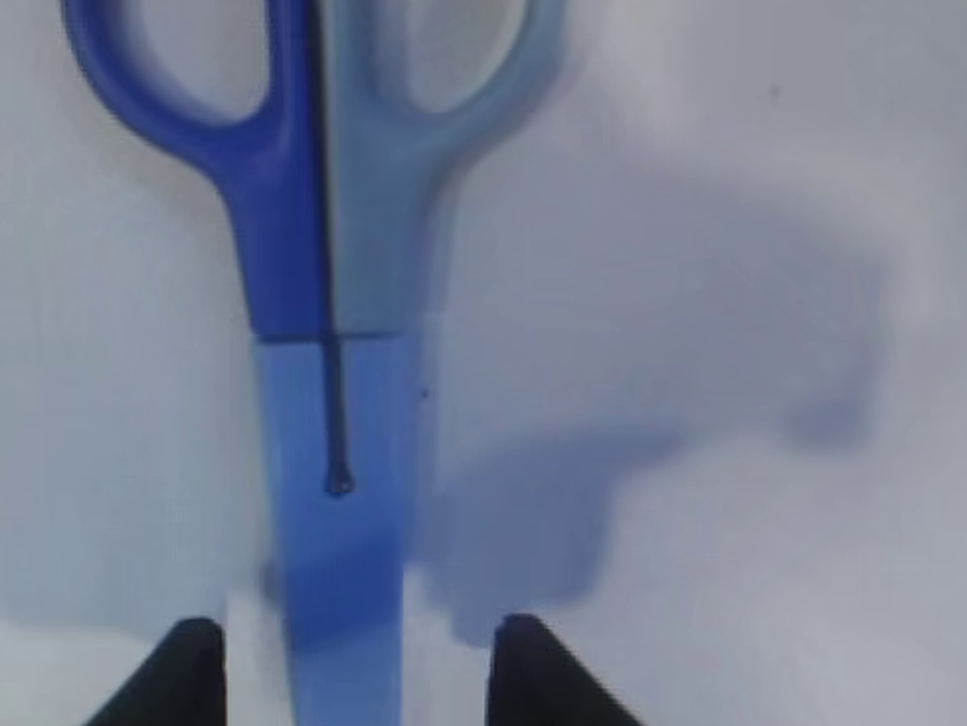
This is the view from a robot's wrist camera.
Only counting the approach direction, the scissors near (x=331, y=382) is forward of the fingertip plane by 1 cm.
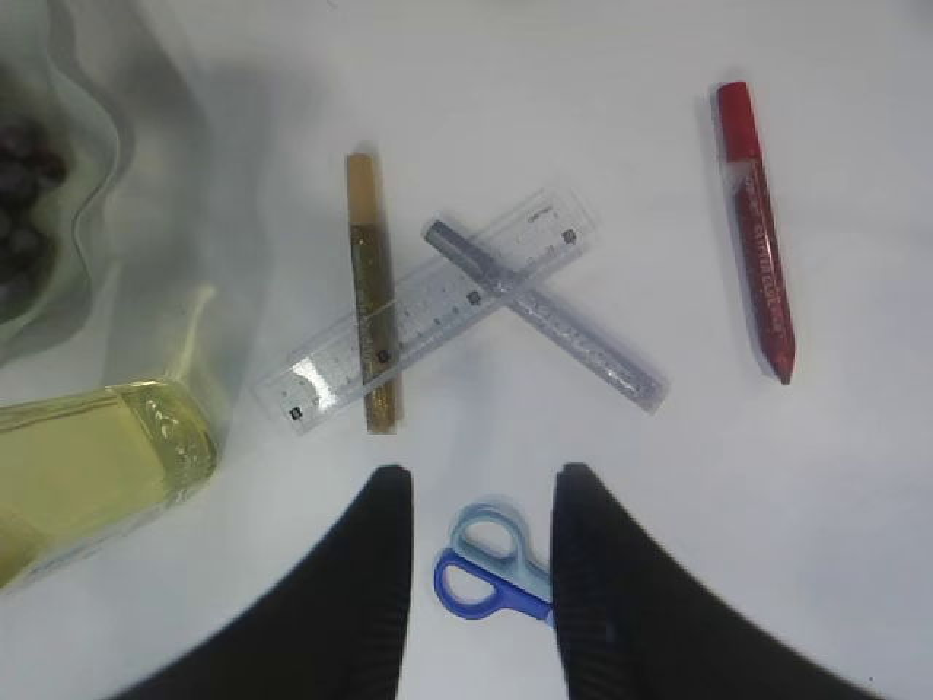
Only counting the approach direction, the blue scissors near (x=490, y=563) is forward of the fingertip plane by 17 cm.
